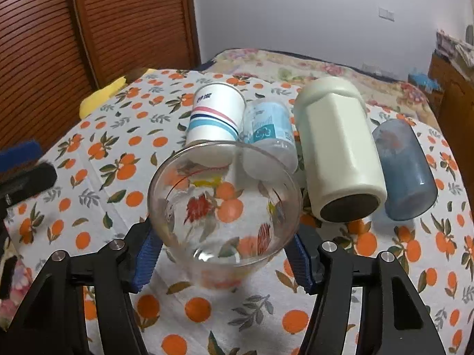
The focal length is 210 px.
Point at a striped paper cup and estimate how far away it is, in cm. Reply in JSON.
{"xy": [216, 124], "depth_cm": 21.1}
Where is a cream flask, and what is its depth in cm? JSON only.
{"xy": [338, 151], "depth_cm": 15.1}
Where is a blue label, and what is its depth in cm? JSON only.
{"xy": [269, 134], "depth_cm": 19.2}
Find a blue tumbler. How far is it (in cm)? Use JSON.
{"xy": [404, 170], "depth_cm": 14.6}
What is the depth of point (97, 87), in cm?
74.0
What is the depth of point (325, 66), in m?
1.145
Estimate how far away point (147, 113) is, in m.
0.338
